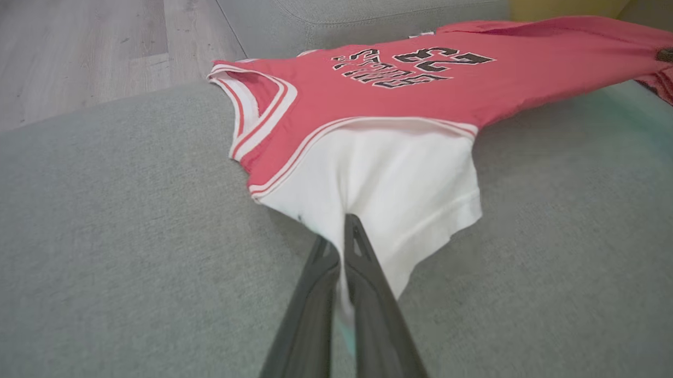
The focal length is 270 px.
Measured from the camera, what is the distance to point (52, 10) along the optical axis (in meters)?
1.08

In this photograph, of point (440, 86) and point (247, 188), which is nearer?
point (247, 188)

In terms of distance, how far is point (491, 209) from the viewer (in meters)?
0.20

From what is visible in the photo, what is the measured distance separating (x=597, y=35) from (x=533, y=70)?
131 millimetres

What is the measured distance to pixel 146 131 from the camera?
0.24 m

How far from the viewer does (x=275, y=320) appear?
0.504 feet

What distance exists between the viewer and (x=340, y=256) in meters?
0.08

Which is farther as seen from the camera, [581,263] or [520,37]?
[520,37]

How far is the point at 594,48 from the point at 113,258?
1.580 feet

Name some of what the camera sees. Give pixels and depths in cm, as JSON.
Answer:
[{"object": "wooden floor", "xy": [72, 41], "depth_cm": 95.6}]

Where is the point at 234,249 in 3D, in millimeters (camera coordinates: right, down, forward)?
(-68, 41, 176)

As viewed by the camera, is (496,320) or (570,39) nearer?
(496,320)

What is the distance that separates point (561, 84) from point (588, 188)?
96mm

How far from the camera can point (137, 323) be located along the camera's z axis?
150mm

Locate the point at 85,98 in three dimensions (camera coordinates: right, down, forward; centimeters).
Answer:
(-75.8, -27.6, 79.1)

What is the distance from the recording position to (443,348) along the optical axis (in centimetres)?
15.0

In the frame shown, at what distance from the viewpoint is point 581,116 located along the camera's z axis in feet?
0.89

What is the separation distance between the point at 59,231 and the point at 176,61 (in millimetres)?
942
